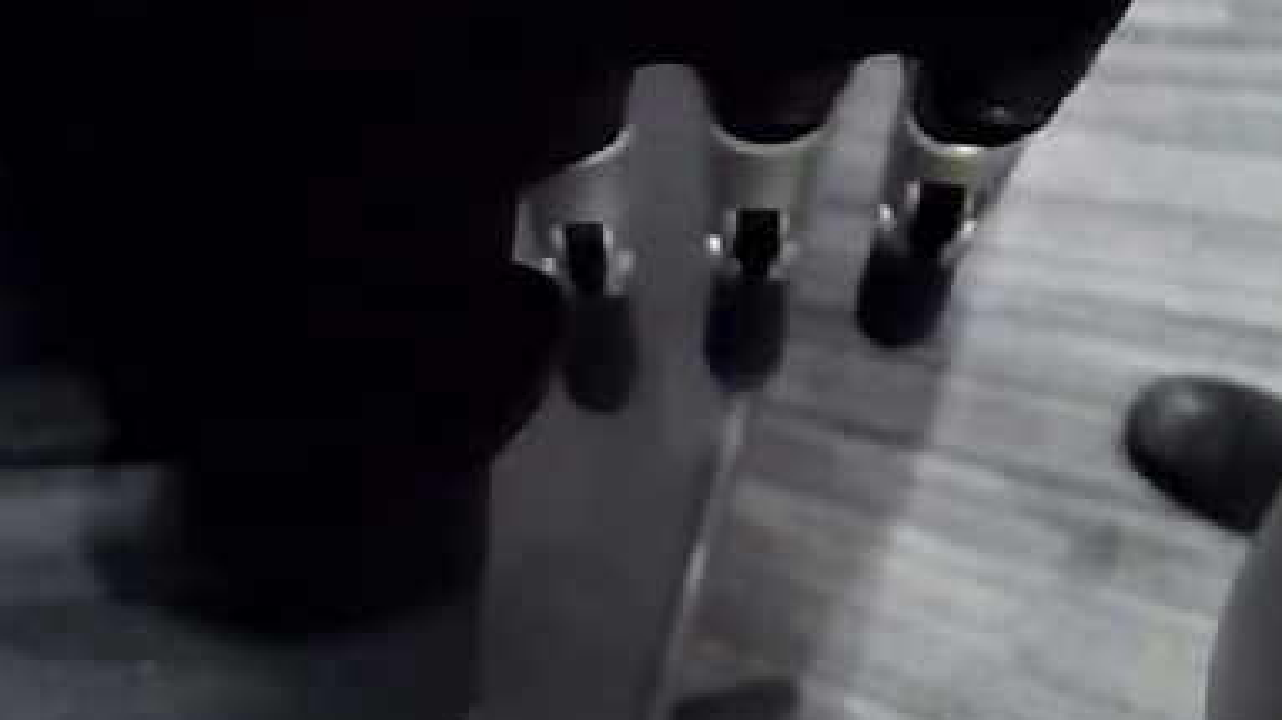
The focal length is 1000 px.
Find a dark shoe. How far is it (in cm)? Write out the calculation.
Pixel: (1216, 443)
Edge pixels: (1179, 505), (1239, 385)
Span in pixels = sqrt((1239 - 1179)^2 + (505 - 385)^2) = 134 px
True span ≈ 7.0 cm
Distance from the camera = focal length * true span / span in pixels = 1000 * 7.0 / 134 = 52.2 cm
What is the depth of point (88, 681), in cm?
6.1
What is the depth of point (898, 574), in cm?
62.2
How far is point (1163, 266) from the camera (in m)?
0.553
